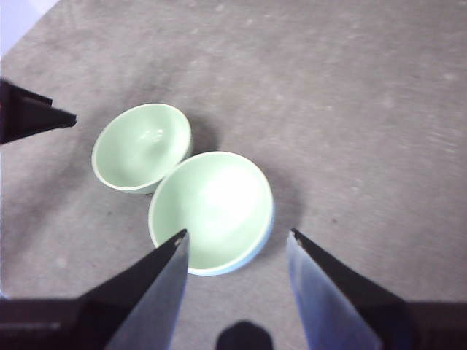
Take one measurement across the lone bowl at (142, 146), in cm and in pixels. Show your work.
True size ≈ 13.7 cm
Opposite edges: (104, 184), (178, 110)
Size in pixels = √((178 − 104)² + (184 − 110)²) = 105 px
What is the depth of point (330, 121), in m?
0.45
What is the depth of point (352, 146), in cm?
42.1
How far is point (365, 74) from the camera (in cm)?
47.2
